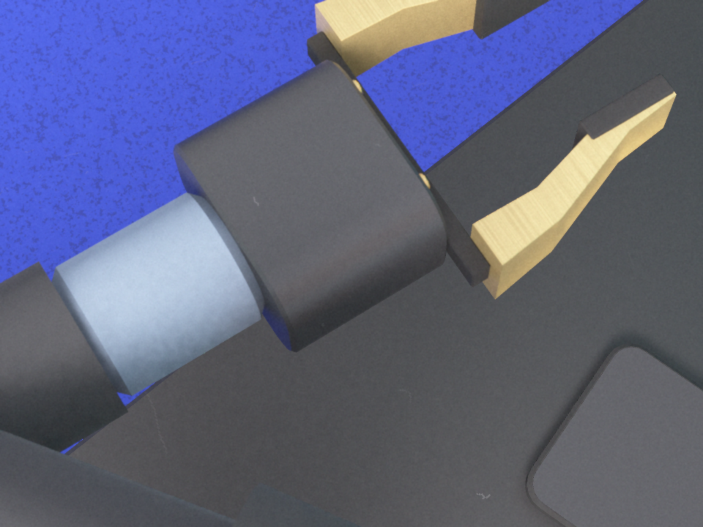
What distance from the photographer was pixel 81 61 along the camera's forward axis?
4.659ft

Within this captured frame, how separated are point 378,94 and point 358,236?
104.4 cm

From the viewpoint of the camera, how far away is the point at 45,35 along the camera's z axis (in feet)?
4.677

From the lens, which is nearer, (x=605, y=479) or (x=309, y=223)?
(x=309, y=223)

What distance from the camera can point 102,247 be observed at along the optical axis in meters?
0.402

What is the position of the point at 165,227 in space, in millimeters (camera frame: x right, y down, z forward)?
(-50, -10, 399)

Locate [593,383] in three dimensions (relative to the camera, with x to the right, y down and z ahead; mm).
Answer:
(95, 47, 583)

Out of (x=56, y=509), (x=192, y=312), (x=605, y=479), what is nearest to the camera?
(x=56, y=509)

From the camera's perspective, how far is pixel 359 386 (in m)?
0.586

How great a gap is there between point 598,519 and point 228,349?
0.157 m

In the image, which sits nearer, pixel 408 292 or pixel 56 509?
pixel 56 509

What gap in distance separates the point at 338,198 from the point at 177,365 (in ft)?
0.208

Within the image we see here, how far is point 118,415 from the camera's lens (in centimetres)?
40.1

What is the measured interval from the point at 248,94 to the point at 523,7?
3.233ft

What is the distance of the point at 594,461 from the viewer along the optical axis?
574mm

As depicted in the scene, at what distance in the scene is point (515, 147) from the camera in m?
0.616

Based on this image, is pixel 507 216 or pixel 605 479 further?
pixel 605 479

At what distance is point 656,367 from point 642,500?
0.173ft

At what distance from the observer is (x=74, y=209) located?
138.0cm

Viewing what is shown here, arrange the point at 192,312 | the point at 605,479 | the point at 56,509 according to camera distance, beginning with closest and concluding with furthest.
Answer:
the point at 56,509 → the point at 192,312 → the point at 605,479

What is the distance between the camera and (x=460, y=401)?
23.09 inches

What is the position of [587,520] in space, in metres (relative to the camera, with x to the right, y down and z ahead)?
(0.090, 0.098, 0.568)

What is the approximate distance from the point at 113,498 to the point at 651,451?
0.990 ft
